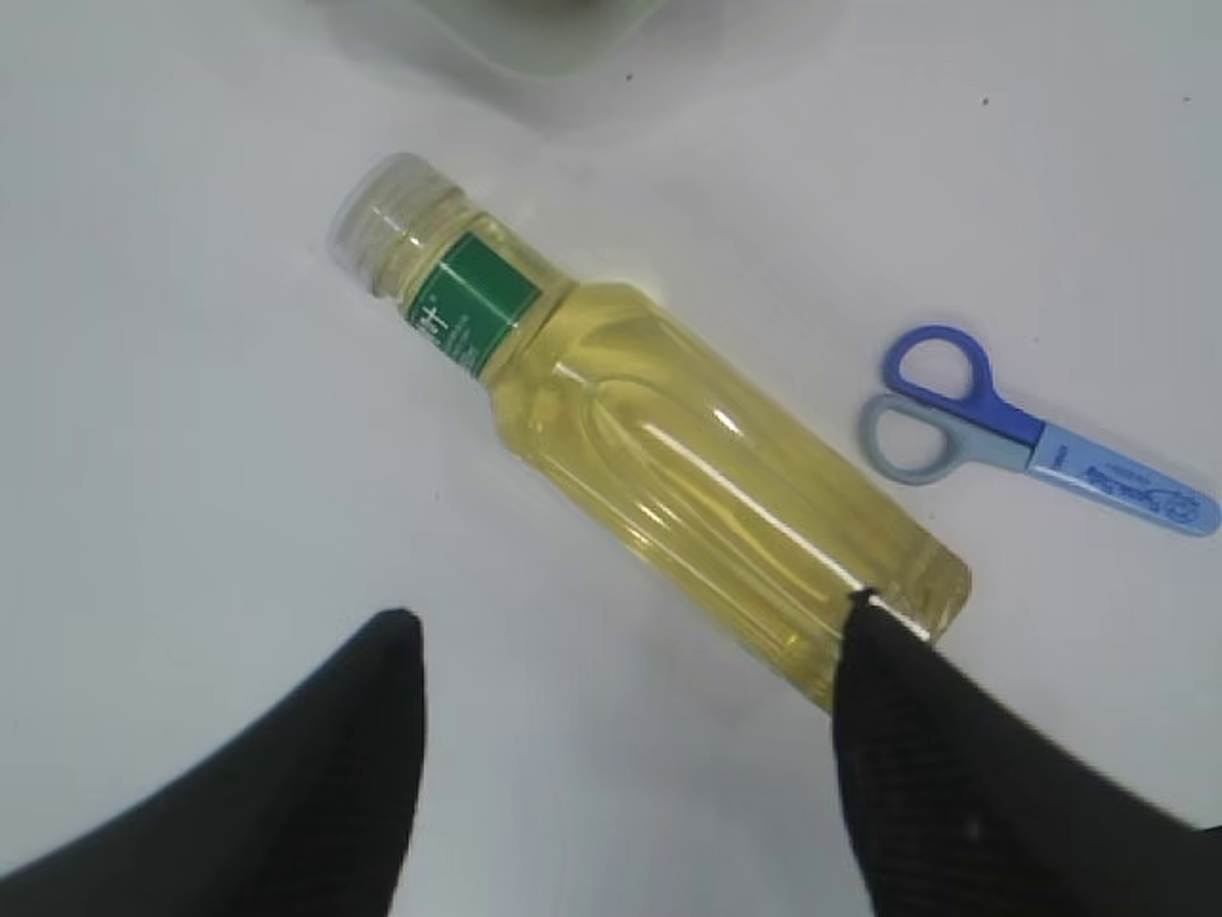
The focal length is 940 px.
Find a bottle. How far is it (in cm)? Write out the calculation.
Location: (676, 453)
Opposite edges: (359, 186), (847, 596)
Size in the image = √((847 − 359)² + (596 − 186)²) = 637 px
True size ≈ 18.1 cm
Depth = focal length × true size / size in the image = 940 × 18.1 / 637 = 26.7 cm
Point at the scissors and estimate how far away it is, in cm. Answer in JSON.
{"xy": [986, 430], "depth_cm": 30.8}
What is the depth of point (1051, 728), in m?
0.322
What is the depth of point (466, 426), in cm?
31.3
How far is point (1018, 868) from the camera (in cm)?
7.0
